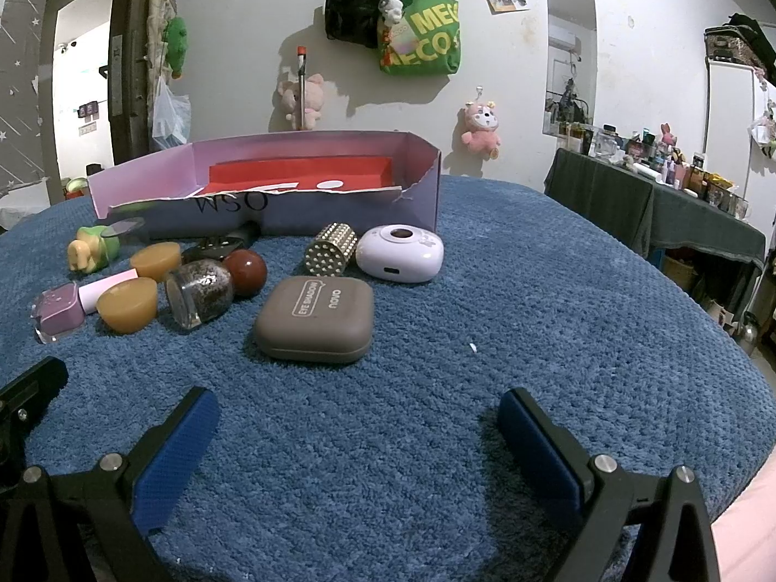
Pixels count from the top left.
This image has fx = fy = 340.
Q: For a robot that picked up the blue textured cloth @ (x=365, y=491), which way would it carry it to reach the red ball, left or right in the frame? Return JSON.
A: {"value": "left"}
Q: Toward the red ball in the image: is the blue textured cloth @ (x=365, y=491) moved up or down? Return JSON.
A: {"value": "up"}
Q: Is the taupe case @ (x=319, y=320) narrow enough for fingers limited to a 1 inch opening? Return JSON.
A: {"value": false}
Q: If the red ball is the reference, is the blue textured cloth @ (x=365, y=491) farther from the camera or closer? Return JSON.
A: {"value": "closer"}
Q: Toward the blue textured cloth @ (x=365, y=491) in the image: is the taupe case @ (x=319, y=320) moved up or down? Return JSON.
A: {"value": "down"}
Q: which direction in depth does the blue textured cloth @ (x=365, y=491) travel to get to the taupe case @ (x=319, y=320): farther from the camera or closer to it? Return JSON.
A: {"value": "farther"}
